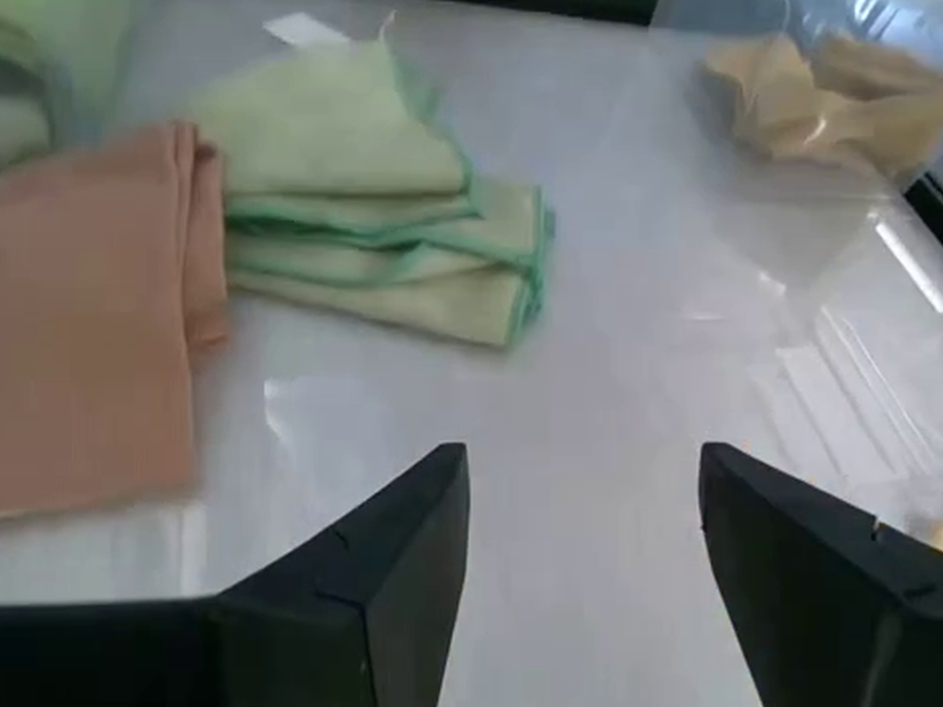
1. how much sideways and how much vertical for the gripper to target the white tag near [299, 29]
166 millimetres to the left and 109 millimetres up.
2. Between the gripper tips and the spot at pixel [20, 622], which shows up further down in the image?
The spot at pixel [20, 622] is further down in the image.
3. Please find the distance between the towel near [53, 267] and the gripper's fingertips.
223 millimetres from the fingertips.
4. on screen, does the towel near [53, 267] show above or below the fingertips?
The towel near [53, 267] appears above the fingertips in the frame.
